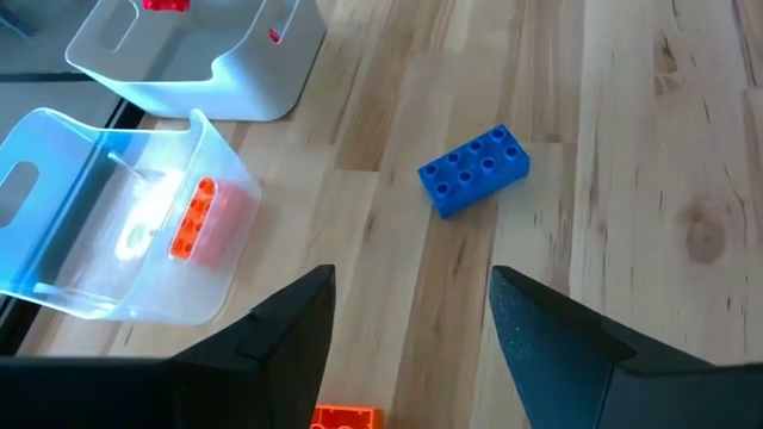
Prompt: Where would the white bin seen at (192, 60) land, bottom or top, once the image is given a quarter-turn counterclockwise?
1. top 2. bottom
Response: 2

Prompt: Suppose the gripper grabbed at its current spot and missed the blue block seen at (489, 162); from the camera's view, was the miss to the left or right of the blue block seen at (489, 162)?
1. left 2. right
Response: 1

